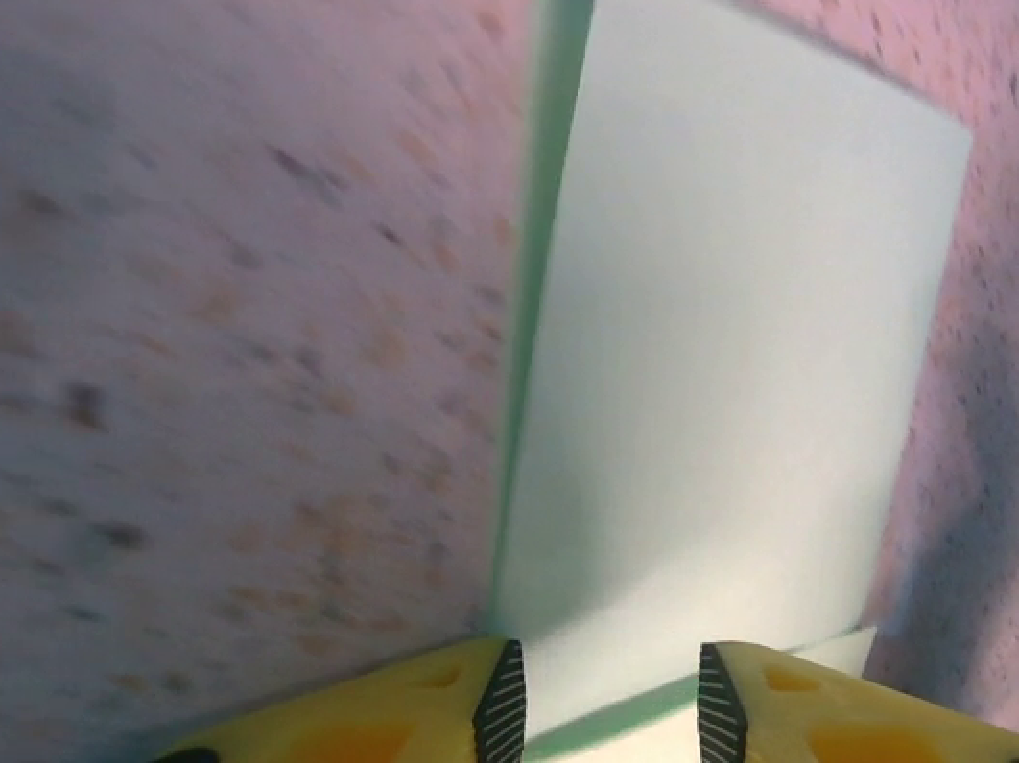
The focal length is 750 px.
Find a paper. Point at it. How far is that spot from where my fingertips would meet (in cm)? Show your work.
Where the fingertips would meet: pixel (610, 675), depth ≈ 9.3 cm
Paper: pixel (735, 365), depth ≈ 11.3 cm
Ahead = object depth - fingertip depth = 11.3 - 9.3 = 2.0 cm
Right of the fingertips ≈ 1.9 cm
Down from the fingertips ≈ -4.0 cm
Distance = √(ahead² + right² + down²) = √(2.0² + 1.9² + (-4.0)²) = 4.9 cm
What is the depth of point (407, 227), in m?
0.073
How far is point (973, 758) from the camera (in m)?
0.061
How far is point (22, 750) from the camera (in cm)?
6.1
